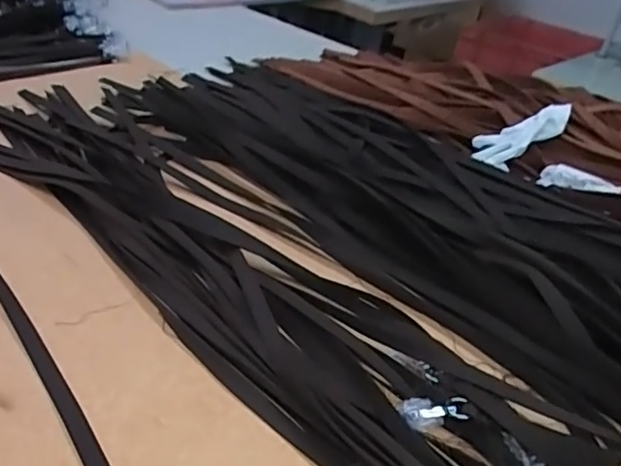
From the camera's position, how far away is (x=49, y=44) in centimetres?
104.4

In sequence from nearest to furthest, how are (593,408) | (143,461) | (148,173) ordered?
(143,461), (593,408), (148,173)

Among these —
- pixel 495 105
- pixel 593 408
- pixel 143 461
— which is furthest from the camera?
pixel 495 105

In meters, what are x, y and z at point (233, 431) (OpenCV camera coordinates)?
(-0.060, 0.153, 0.427)

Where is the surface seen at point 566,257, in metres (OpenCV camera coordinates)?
(0.245, 0.026, 0.583)

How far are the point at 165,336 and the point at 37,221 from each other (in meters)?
0.24

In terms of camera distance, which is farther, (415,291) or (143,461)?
(415,291)

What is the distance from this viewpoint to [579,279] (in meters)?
0.56

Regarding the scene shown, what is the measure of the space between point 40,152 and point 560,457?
662 millimetres

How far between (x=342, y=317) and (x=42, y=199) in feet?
1.24

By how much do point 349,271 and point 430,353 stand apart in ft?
0.48

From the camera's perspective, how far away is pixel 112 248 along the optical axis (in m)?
0.59

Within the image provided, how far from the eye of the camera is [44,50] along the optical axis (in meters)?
1.03

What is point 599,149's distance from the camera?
89.6 cm

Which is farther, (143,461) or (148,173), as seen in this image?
(148,173)

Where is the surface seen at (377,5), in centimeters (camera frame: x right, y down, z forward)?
(20.1, -71.4, 191.1)

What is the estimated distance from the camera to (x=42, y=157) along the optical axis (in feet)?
2.32

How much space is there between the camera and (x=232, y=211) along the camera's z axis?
2.269 ft

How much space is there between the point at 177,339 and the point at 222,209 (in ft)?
0.75

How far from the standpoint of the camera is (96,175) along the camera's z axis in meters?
0.66

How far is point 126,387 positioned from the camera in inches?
17.29

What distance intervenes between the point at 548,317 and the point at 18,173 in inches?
24.14

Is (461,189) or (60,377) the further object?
(461,189)
